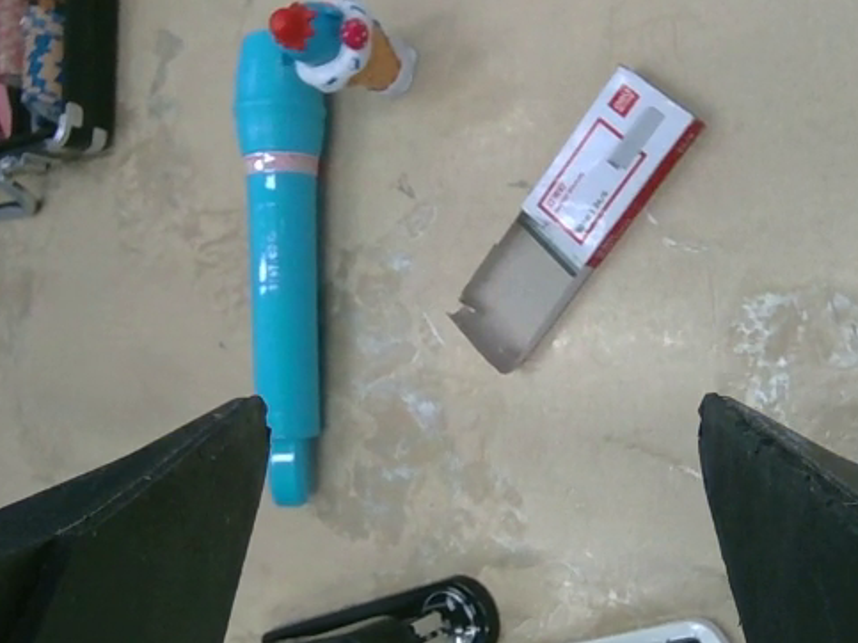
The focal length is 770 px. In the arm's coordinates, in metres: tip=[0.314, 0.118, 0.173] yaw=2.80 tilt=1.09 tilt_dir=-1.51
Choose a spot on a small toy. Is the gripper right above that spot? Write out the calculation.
Small toy: at (331, 38)
Where the gripper would land: (741, 443)
Gap right in the image ≈ -0.138 m
Gap up in the image ≈ 0.165 m
Image right, in the arm's axes = (cos(yaw), sin(yaw)) = (cos(2.80), sin(2.80)) = (-0.942, 0.335)
Image up, in the arm's axes = (-sin(yaw), cos(yaw)) = (-0.335, -0.942)
Move = gap right · image right + gap up · image up = -0.138 · (-0.942, 0.335) + 0.165 · (-0.335, -0.942) = (0.075, -0.202) m
Target = tip + move = (0.314, 0.118) + (0.075, -0.202) = (0.389, -0.084) m
Length of the move = √(0.075² + (-0.202)²) = 0.215 m
Lined up (within 0.02 m)? 0.215 ≥ 0.02, so no
